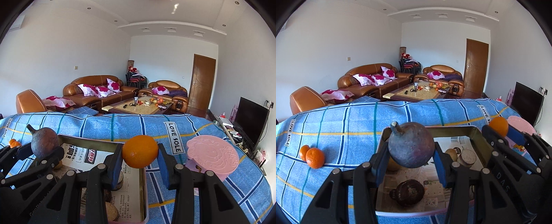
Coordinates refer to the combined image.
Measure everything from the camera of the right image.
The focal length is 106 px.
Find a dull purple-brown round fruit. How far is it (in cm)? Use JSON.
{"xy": [411, 144], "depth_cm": 8.7}
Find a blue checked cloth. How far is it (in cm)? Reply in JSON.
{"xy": [345, 124], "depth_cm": 21.3}
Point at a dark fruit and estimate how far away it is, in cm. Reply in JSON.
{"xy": [409, 192], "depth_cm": 10.9}
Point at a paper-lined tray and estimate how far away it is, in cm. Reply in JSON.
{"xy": [479, 137], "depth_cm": 18.7}
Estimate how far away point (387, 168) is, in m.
0.158
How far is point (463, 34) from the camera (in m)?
2.573
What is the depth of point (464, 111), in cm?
25.7
